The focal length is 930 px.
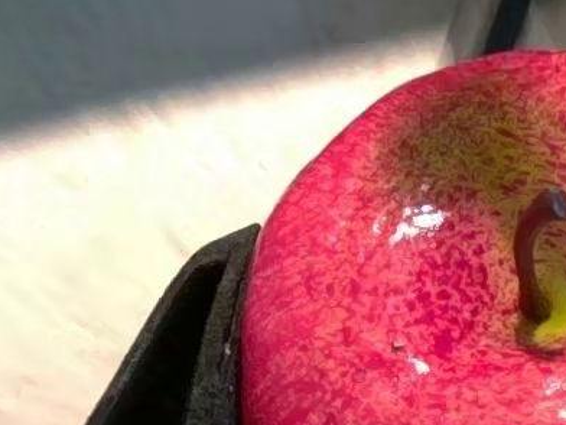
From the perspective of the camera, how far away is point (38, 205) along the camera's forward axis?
248mm

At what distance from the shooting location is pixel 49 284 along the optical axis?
0.771ft

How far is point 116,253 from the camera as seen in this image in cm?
23.3

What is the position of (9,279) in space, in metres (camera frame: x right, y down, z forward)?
(-0.064, 0.017, 0.239)

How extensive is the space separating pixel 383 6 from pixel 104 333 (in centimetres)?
10.7

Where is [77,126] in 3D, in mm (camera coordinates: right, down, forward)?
(-51, -21, 256)

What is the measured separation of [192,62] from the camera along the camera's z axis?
0.256 meters

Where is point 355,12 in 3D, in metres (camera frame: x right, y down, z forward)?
(0.019, -0.052, 0.249)

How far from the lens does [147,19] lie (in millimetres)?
267

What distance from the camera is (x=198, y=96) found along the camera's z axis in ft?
0.819

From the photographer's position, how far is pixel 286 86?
0.799ft

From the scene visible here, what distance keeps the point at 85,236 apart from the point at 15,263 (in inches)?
0.71

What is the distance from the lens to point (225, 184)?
233 mm

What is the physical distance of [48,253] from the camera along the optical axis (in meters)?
0.240
